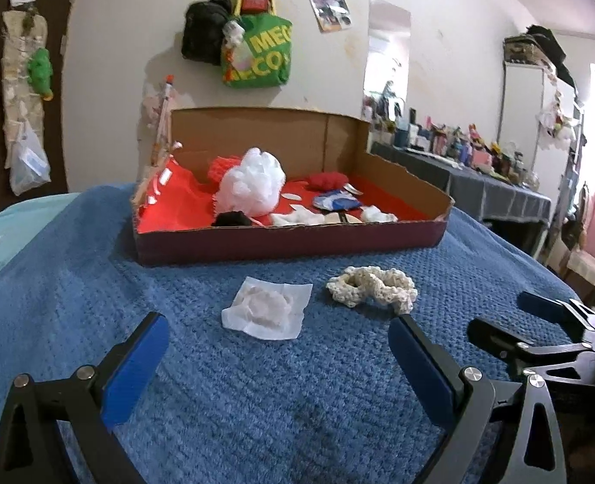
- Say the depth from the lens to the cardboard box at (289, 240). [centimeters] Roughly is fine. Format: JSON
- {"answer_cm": 24}
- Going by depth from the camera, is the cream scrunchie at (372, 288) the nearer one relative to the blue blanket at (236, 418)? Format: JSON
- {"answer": false}
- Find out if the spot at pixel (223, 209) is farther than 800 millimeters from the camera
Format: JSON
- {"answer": false}
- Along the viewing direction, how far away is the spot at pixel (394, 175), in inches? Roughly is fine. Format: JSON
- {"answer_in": 16}
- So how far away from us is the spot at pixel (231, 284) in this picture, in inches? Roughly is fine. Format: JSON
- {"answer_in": 8}
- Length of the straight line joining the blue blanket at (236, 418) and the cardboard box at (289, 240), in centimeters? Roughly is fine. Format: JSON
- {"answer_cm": 16}
